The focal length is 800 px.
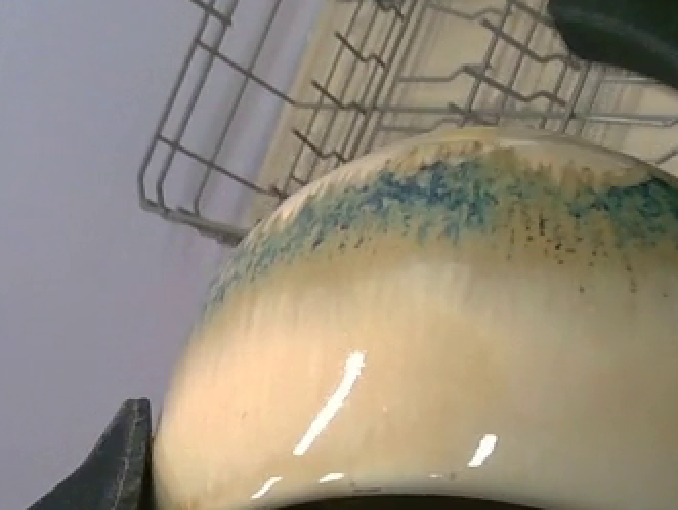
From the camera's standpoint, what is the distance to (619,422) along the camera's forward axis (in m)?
0.081

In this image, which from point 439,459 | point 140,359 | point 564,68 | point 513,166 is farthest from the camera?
point 140,359

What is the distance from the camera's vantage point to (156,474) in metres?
0.105

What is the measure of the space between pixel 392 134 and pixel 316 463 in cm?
60.6

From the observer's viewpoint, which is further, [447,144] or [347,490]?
[447,144]

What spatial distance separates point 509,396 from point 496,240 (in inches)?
0.76

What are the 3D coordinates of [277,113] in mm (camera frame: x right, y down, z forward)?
(-61, -137, 782)

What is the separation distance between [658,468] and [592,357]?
1.2cm

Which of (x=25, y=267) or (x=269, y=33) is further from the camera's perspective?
(x=269, y=33)

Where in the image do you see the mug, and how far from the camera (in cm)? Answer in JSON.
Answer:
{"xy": [496, 326], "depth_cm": 8.5}

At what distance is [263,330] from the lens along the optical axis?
0.318 feet

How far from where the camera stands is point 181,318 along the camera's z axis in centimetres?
76.8

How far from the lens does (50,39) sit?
0.645 metres

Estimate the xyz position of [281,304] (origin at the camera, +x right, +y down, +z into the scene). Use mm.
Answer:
(-7, 6, 98)

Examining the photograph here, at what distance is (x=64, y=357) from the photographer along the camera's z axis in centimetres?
68.9

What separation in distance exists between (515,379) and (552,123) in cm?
52.5

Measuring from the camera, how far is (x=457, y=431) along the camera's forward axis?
8.0 cm

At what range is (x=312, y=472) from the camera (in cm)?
8.3
